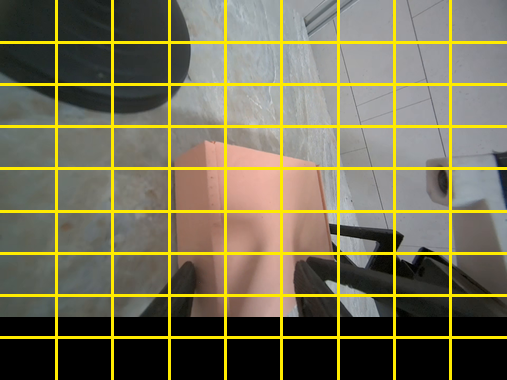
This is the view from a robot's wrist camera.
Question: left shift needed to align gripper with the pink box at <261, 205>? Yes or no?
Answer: no

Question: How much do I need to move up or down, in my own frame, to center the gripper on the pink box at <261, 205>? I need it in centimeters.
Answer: up by 1.5

